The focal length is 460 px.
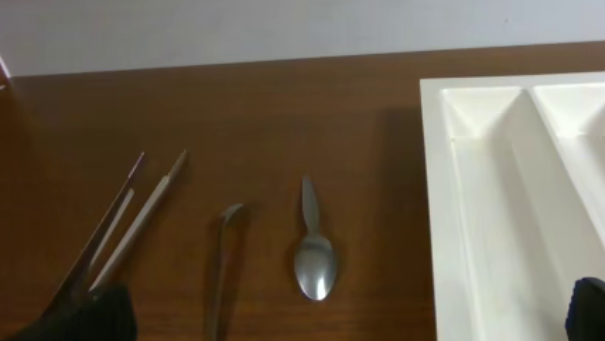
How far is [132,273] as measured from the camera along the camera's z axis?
1.113ft

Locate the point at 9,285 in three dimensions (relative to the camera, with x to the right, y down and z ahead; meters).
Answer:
(-0.205, 0.080, 0.352)

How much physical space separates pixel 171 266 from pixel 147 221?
0.202 ft

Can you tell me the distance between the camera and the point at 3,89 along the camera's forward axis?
0.662 meters

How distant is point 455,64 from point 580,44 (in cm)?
16.2

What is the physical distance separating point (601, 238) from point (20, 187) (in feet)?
1.562

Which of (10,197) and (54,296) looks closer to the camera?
(54,296)

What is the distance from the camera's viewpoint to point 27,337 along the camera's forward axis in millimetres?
75

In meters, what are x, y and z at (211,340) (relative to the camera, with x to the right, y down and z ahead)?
(-0.052, 0.099, 0.283)

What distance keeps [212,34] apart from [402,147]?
0.327 meters

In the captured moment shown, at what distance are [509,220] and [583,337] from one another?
25.1 centimetres

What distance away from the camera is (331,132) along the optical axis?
1.472 ft

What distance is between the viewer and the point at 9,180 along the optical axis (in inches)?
18.43

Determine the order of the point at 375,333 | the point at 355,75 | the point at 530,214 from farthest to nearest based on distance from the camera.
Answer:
the point at 355,75
the point at 530,214
the point at 375,333

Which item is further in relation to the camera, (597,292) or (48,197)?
(48,197)

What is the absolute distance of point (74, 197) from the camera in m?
0.428

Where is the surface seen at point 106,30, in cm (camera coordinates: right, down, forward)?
(-25.7, -18.6, 62.8)

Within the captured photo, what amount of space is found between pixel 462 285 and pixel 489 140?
208mm

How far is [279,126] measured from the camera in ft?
1.547

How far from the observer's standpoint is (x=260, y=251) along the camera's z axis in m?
0.335

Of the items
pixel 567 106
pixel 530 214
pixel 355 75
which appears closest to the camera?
pixel 530 214

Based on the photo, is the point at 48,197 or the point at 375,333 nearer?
the point at 375,333

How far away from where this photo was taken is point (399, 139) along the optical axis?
419 mm
